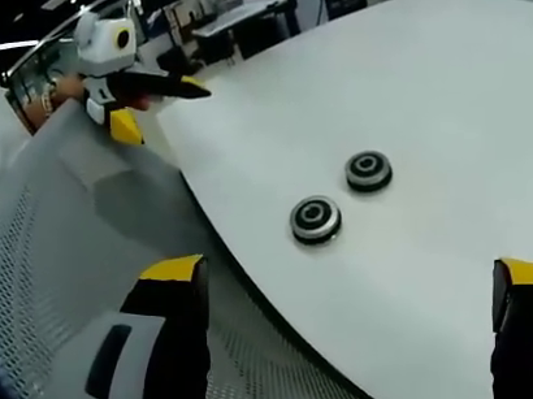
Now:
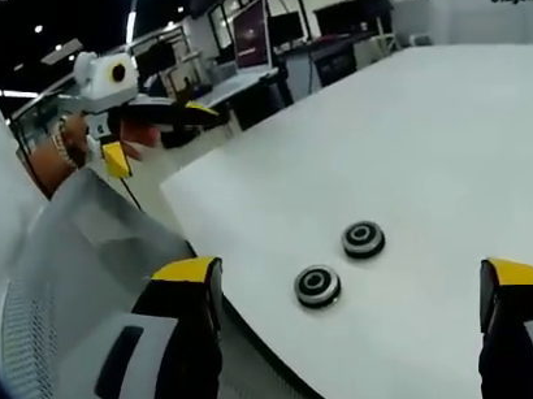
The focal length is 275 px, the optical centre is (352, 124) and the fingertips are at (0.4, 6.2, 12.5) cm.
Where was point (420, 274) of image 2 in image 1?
[428, 216]
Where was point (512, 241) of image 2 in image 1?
[519, 209]
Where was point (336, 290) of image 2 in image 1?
[336, 225]
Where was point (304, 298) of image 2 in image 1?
[300, 232]
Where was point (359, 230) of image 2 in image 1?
[365, 160]
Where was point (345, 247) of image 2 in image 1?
[348, 178]
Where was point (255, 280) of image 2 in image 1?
[249, 212]
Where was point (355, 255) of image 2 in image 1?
[359, 187]
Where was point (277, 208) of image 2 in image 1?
[277, 137]
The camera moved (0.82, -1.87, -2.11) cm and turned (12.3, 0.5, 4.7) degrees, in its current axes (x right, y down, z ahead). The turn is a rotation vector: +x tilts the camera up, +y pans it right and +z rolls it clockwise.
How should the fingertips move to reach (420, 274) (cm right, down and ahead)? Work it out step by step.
Same point in image 1: (428, 216)
Lens distortion: too large to triangulate
Depth by eye ≈ 22.0 cm
Right of the camera ≈ 6.3 cm
Down from the camera ≈ 13.7 cm
Offset = (right, down, depth) − fingertips = (6.3, 13.7, 22.0) − (0.4, 6.2, 12.5) = (5.9, 7.5, 9.5) cm
Between the fingers? no
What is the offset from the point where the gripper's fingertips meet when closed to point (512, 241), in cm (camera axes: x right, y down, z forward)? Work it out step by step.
Same point in image 1: (519, 209)
Lens distortion: significant, but it mostly cancels in the depth
Corrected for the turn = (519, 209) rotated by (-12.3, -0.5, -4.7) degrees = (540, 263)
Disparity in x = 540 − 512 = 28 px
Pixels from centre = 540 − 352 = 188 px
Depth = (focal length × move right − pixels from centre × move ahead) / disparity = (275 × 0.82 − 188 × (-2.11)) / 28 = (225.5 − (-396.68)) / 28 = 622.18 / 28 = 22.2 cm
Right of the camera ≈ 16.0 cm
Down from the camera ≈ 11.5 cm
Offset = (right, down, depth) − fingertips = (16.0, 11.5, 22.2) − (0.4, 6.2, 12.5) = (15.6, 5.3, 9.7) cm
Between the fingers? no
